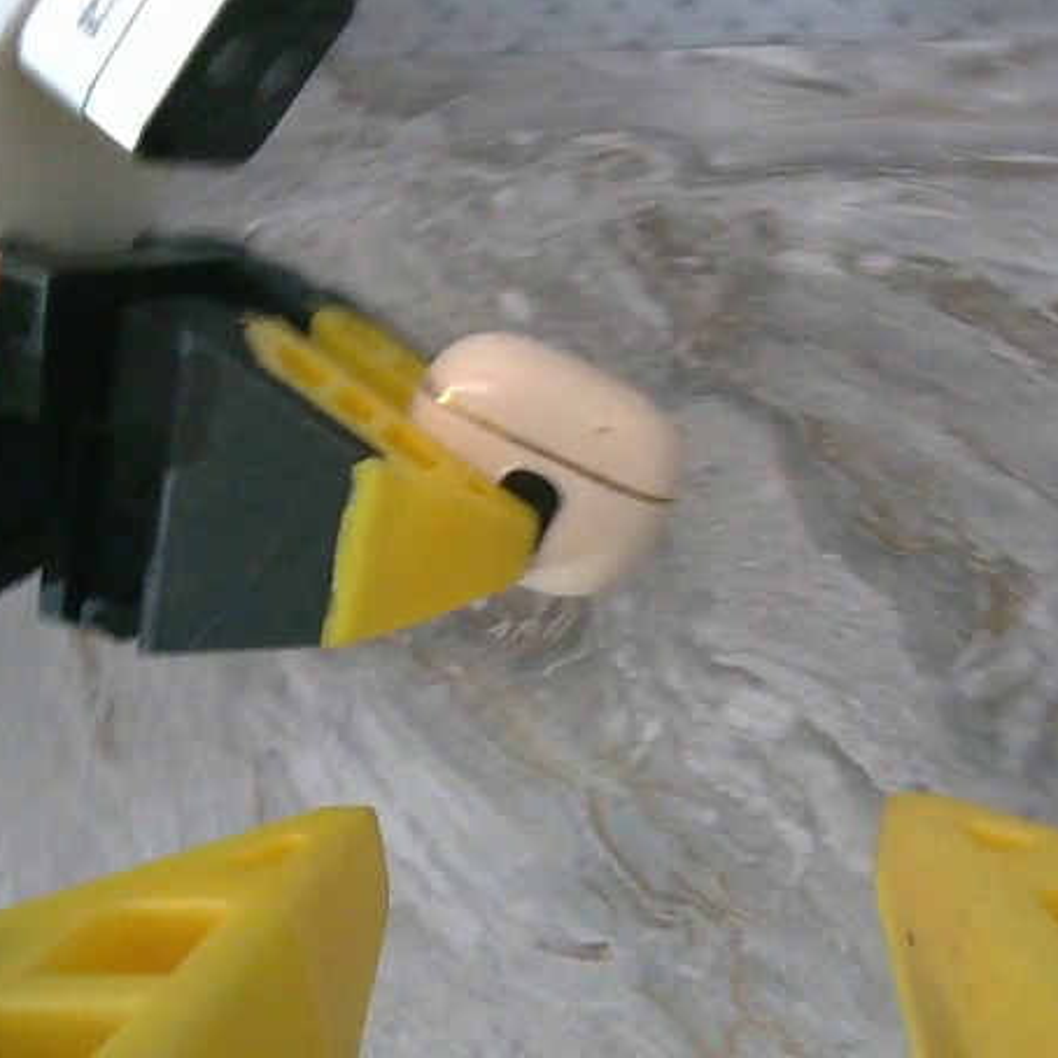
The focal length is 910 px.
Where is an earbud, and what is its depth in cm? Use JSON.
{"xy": [527, 411], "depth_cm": 14.2}
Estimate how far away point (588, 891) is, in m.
0.279
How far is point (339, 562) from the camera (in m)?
0.134
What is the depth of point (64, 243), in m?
0.147
